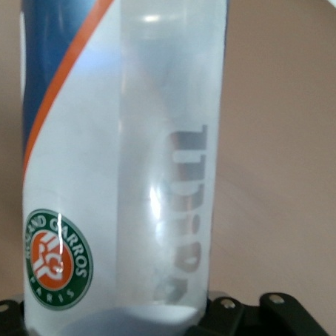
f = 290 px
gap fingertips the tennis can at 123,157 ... 10 cm
